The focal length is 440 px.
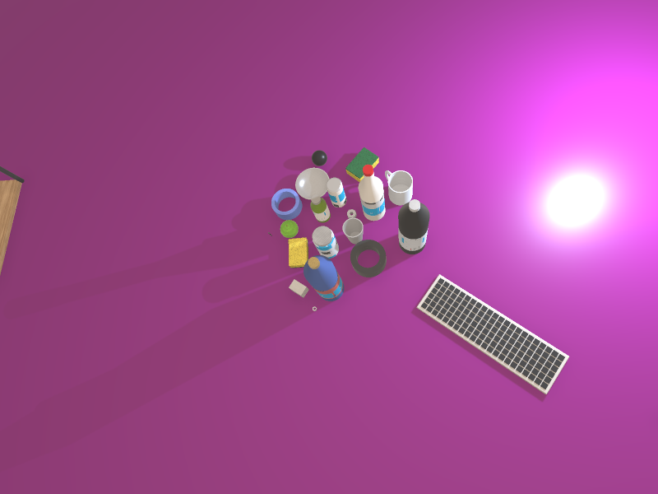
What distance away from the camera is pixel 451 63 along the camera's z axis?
165.7 centimetres

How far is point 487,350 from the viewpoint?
1.31 metres

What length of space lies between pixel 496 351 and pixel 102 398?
4.180 feet

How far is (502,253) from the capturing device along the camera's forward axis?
55.44 inches

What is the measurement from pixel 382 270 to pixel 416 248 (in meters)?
0.14

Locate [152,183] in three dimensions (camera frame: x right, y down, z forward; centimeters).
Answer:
(-68.1, -24.6, 170.1)

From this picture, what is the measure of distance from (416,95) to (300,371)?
1.07m

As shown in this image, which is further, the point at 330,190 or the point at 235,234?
the point at 235,234

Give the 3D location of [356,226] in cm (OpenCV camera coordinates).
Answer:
(9.2, -7.0, 146.4)

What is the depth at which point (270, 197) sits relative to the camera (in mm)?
1602

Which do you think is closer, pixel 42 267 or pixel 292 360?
pixel 292 360

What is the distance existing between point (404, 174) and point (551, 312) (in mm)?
621

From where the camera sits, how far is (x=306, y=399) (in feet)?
4.47

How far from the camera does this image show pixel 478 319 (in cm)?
134.1

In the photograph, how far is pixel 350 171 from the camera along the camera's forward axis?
1.54 m

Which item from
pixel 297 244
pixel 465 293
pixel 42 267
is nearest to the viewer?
pixel 465 293

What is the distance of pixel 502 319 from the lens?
52.37 inches

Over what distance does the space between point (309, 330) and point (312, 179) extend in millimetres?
538

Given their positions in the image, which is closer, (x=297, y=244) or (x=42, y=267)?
(x=297, y=244)

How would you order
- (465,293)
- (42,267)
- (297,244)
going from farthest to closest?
(42,267)
(297,244)
(465,293)

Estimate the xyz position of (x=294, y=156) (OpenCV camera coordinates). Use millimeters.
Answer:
(-130, -338, 1640)

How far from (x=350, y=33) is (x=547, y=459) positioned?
1632 mm

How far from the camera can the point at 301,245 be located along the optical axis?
148.9cm
